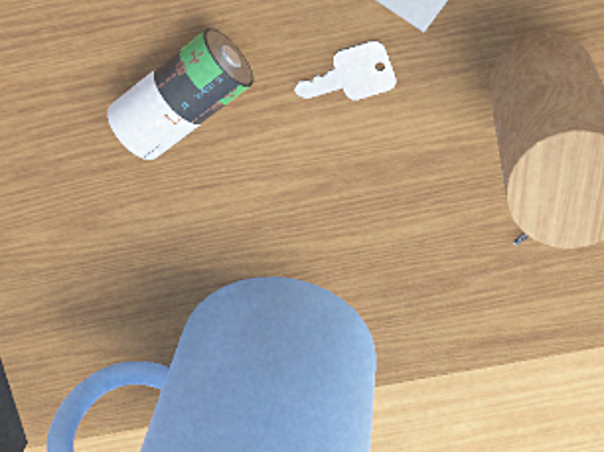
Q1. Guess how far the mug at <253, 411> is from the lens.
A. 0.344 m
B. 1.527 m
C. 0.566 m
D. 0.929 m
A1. A. 0.344 m

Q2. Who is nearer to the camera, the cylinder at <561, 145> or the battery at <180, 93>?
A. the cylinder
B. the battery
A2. A. the cylinder

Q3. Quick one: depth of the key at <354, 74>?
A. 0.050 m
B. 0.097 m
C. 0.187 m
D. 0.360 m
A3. D. 0.360 m

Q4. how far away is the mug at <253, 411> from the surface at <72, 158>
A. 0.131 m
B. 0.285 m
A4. A. 0.131 m

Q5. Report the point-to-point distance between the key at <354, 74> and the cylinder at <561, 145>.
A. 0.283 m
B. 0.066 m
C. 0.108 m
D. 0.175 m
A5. C. 0.108 m

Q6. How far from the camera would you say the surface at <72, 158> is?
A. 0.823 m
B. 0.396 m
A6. B. 0.396 m

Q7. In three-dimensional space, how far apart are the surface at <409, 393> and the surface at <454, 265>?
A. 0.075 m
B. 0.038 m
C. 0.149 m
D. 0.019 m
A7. A. 0.075 m

